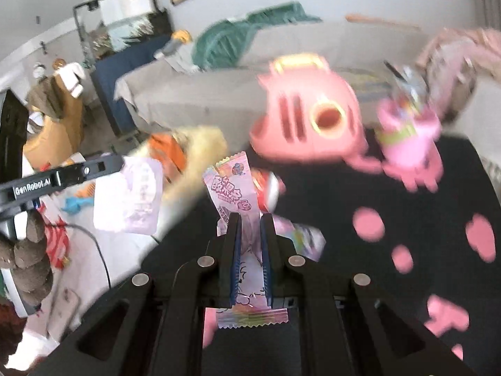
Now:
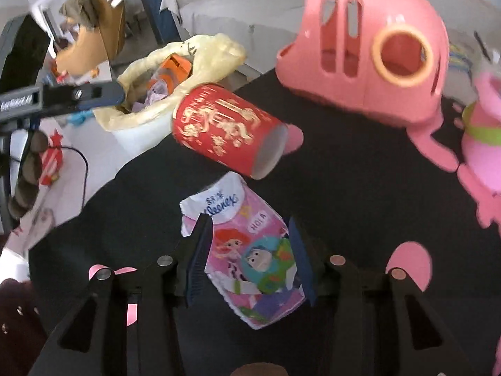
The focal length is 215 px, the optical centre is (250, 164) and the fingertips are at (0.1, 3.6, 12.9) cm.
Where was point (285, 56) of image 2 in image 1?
[259, 137]
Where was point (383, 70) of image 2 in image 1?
[319, 131]
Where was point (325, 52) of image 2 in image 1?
[284, 130]
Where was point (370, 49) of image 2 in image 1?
[310, 121]
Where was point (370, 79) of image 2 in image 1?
[313, 138]
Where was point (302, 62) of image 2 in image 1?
[271, 139]
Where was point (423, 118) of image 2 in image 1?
[350, 149]
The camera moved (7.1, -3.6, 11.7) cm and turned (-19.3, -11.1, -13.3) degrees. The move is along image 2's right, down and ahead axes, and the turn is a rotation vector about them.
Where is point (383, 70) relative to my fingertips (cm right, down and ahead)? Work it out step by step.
Same point in image 1: (319, 131)
Lens distortion: too large to triangulate
Depth by eye ≈ 14.3 cm
Right of the camera ≈ 11.3 cm
Down from the camera ≈ -8.0 cm
From the fingertips = (right, down, depth) - fingertips = (11.3, -8.0, 14.3) - (0.1, 3.6, 12.9) = (11.2, -11.6, 1.4) cm
Would the fingertips close on that exact spot? no
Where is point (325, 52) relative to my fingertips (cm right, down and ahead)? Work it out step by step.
Same point in image 1: (284, 130)
Lens distortion: too large to triangulate
Depth by eye ≈ 17.1 cm
Right of the camera ≈ 7.0 cm
Down from the camera ≈ -10.4 cm
From the fingertips = (right, down, depth) - fingertips = (7.0, -10.4, 17.1) - (0.1, 3.6, 12.9) = (6.9, -14.0, 4.2) cm
Would the fingertips close on that exact spot? no
